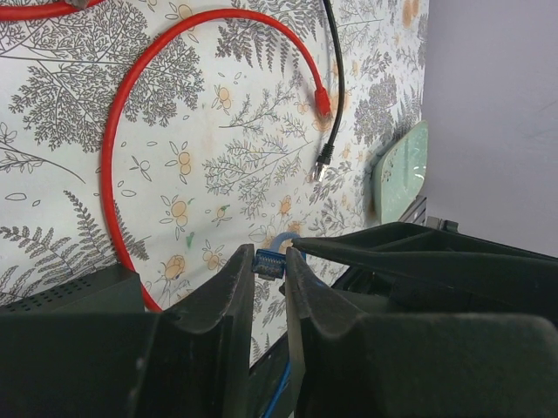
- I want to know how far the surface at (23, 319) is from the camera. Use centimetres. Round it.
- Around 3 centimetres.
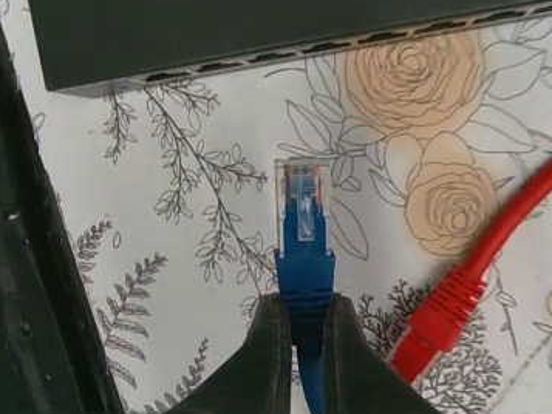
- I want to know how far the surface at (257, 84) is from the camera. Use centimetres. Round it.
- Around 18 centimetres.
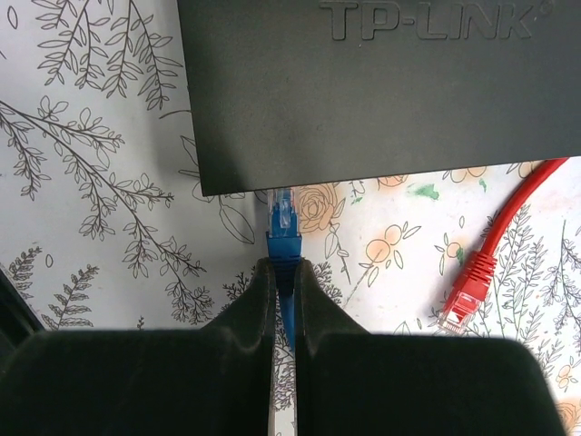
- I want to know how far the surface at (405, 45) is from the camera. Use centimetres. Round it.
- Around 12 centimetres.
